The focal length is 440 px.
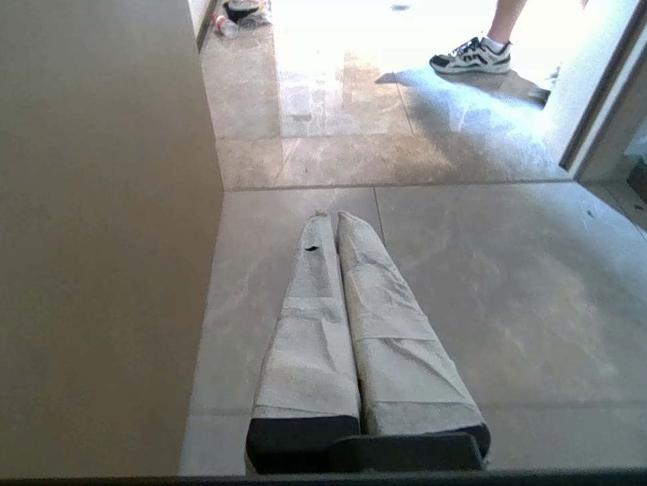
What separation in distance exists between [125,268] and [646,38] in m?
1.109

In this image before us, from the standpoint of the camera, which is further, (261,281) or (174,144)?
(261,281)

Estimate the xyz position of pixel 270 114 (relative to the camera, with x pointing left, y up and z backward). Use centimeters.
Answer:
(17.7, 42.6, -145.8)

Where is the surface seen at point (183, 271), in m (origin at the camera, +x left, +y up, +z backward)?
(0.246, -0.049, -0.759)

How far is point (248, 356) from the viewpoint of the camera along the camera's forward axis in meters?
0.826

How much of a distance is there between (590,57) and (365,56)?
0.873 metres

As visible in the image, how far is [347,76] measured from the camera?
5.434ft

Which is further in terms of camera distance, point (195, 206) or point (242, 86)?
point (242, 86)

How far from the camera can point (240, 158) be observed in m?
1.282

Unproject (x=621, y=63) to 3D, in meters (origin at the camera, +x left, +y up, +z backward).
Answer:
(-0.665, 0.400, -1.025)

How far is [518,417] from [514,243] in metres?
0.431

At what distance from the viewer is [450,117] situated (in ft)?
4.740

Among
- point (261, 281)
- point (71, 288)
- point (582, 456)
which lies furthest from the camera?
point (261, 281)

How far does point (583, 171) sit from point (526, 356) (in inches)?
23.97

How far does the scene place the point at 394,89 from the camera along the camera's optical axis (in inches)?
62.16

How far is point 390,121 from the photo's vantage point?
142.5 centimetres

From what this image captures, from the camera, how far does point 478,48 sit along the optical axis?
159.4cm

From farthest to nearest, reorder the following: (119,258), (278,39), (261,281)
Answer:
(278,39)
(261,281)
(119,258)

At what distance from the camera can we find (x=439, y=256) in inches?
40.06

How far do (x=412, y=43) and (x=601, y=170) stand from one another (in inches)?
39.25

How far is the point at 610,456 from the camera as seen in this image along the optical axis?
71.6 cm

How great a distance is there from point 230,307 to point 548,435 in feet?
2.028
